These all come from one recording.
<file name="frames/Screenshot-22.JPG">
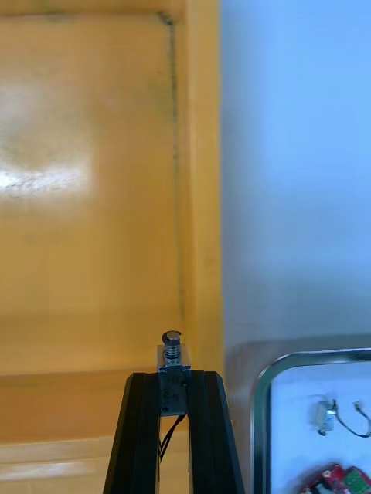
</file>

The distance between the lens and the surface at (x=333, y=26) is 21.2 cm.
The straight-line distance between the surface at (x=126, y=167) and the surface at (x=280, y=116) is 12.0 cm.
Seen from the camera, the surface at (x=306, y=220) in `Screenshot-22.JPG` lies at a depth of 23.9 cm.
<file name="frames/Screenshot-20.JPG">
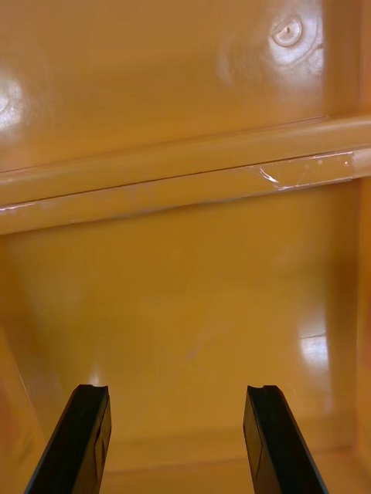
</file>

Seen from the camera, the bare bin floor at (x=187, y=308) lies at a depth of 25.3 cm.
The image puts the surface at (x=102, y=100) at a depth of 20.7 cm.
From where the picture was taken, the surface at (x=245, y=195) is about 16.2 cm away.
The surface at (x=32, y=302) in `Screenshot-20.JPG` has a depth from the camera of 25.2 cm.
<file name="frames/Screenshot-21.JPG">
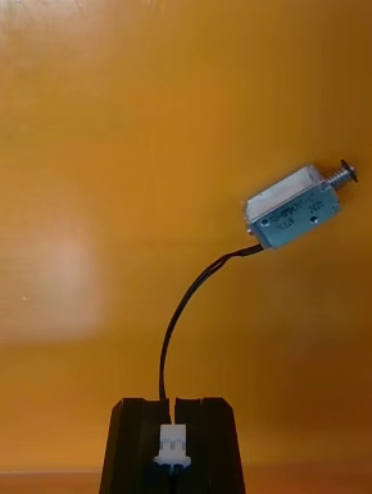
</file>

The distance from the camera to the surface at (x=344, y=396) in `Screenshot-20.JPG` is 27.9 cm.
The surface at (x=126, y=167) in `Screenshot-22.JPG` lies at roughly 22.3 cm from the camera.
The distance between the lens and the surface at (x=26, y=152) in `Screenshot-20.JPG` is 21.7 cm.
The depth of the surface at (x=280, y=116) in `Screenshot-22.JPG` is 22.3 cm.
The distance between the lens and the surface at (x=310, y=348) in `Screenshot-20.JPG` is 26.4 cm.
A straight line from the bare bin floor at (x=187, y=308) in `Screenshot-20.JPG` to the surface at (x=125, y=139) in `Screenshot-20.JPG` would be 14.0 cm long.
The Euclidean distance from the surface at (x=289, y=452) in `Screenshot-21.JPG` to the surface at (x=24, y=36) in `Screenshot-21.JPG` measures 15.0 cm.
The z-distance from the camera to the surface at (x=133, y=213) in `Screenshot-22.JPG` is 22.9 cm.
